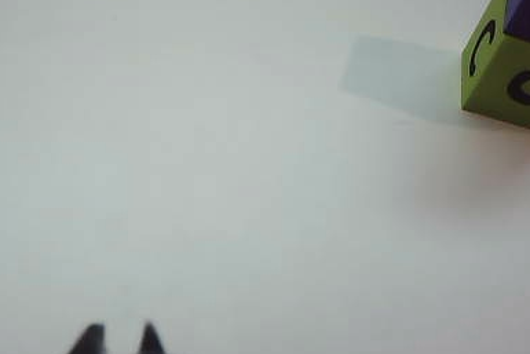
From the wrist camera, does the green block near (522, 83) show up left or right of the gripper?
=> right
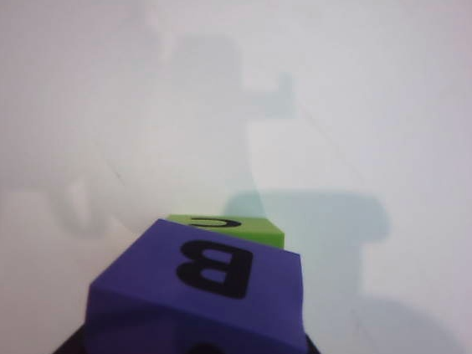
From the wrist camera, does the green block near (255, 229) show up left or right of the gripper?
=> right
